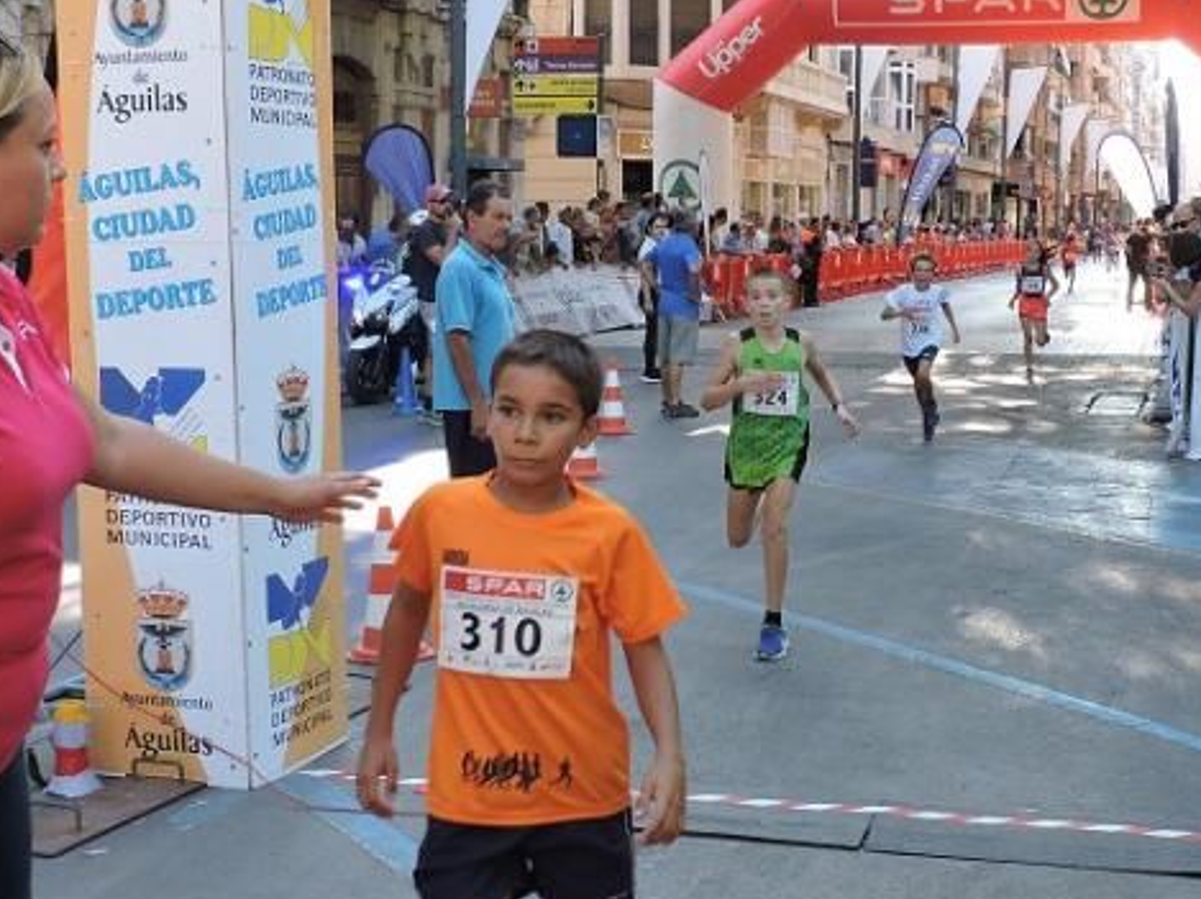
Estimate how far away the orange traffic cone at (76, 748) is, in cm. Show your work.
Opposite edges: (59, 697), (76, 800)
Actual span ≈ 32.9 cm
Span in the image = √((76 − 59)² + (800 − 697)²) = 104 px
Focal length ≈ 1770 px
Distance = focal length × actual span ÷ span in the image = 1770 × 32.9 ÷ 104 = 559.9 cm
